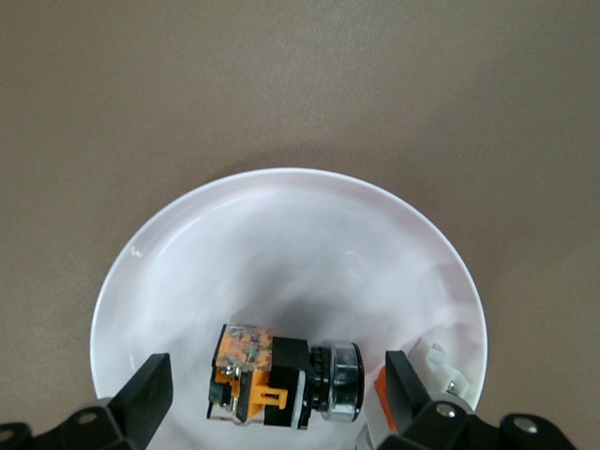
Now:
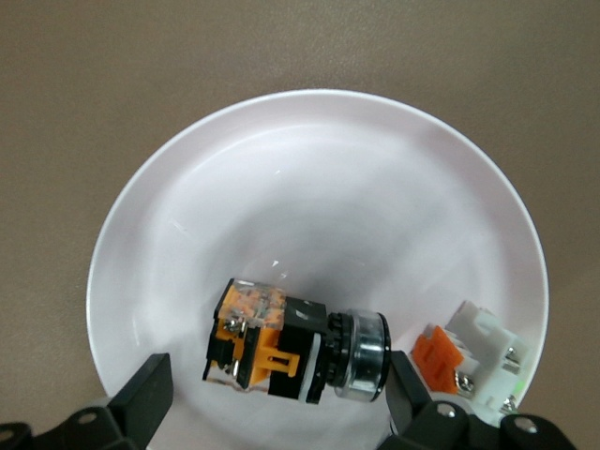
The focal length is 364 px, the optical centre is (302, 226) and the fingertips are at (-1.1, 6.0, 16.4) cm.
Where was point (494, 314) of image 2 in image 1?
[444, 350]
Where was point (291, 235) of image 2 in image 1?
[271, 282]
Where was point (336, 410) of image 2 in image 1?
[316, 433]
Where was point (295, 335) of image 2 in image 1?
[282, 373]
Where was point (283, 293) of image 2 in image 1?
[270, 334]
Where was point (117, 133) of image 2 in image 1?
[117, 195]
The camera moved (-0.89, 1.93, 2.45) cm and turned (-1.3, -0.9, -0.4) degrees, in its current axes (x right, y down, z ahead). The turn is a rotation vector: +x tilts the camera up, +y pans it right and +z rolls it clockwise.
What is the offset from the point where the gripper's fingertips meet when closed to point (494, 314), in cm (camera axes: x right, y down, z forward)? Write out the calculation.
In image 1: (444, 350)
Lens distortion: small
Corrected for the turn = (444, 350) rotated by (1.3, 0.9, 0.4) degrees = (449, 343)
Parallax in x = 449 − 494 = -45 px
Pixels from centre = 449 − 302 = 147 px
Depth = (focal length × move right − pixels from centre × move ahead) ÷ parallax = (364 × (-0.89) − 147 × 2.45) ÷ (-45) = (-323.96 − 360.15) ÷ (-45) = -684.11 ÷ (-45) = 15.2 cm
Right of the camera = (x − centre x) × depth ÷ focal length = (494 − 302) × 15.2 ÷ 364 = 8.0 cm
Down from the camera = (y − centre y) × depth ÷ focal length = (314 − 226) × 15.2 ÷ 364 = 3.7 cm
From the fingertips = (right, down, depth) − fingertips = (8.0, 3.7, 15.2) − (-1.1, 6.0, 16.4) = (9.1, -2.3, -1.2) cm
Would closing now pinch that exact spot? no
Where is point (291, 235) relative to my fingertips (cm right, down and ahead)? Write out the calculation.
In image 1: (271, 282)
Lens distortion: small
Corrected for the turn = (271, 282) rotated by (1.3, 0.9, 0.4) degrees = (276, 273)
Parallax in y = 273 − 235 = 38 px
Pixels from centre = 273 − 226 = 47 px
Depth = (focal length × move down − pixels from centre × move ahead) ÷ parallax = (364 × 1.93 − 47 × 2.45) ÷ 38 = (702.52 − 115.15) ÷ 38 = 587.37 ÷ 38 = 15.5 cm
Right of the camera = (x − centre x) × depth ÷ focal length = (291 − 302) × 15.5 ÷ 364 = -0.5 cm
Down from the camera = (y − centre y) × depth ÷ focal length = (235 − 226) × 15.5 ÷ 364 = 0.4 cm
From the fingertips = (right, down, depth) − fingertips = (-0.5, 0.4, 15.5) − (-1.1, 6.0, 16.4) = (0.6, -5.6, -0.9) cm
Would closing now pinch that exact spot? no
